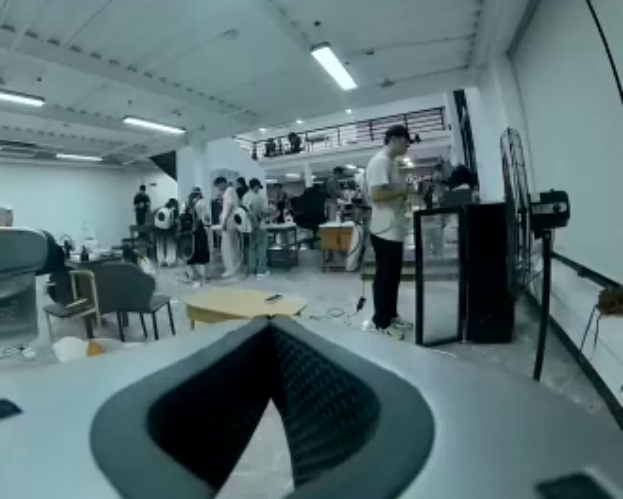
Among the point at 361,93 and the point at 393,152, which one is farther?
the point at 361,93

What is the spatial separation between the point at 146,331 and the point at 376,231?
2.356 metres

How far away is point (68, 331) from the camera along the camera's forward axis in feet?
7.748

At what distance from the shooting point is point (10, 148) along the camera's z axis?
346.1 centimetres

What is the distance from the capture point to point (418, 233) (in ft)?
6.747

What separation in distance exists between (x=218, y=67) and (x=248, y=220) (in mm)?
2417

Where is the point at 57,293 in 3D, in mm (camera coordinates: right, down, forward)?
(-2550, 609, 2322)

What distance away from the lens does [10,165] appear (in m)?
3.606

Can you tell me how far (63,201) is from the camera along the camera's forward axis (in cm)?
461.9

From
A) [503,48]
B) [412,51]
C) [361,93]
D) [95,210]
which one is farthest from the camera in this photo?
[95,210]

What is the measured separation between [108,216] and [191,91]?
145.97 inches

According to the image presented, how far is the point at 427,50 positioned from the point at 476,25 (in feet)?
2.353

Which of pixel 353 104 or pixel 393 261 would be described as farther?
pixel 353 104

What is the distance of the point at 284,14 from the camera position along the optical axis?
6.633 feet

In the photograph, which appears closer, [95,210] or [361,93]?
[361,93]

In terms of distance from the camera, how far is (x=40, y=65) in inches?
73.78

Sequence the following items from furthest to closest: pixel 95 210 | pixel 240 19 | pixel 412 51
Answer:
pixel 95 210 > pixel 412 51 > pixel 240 19

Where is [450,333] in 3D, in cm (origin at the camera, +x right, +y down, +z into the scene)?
(110.5, 70.0, 225.8)

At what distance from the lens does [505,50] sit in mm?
2372

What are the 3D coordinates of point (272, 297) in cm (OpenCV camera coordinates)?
(-30.5, 39.3, 232.6)

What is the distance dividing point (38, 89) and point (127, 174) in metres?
3.113

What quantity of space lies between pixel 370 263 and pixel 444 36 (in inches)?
132.92

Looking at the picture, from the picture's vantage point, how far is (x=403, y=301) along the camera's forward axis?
10.773 feet
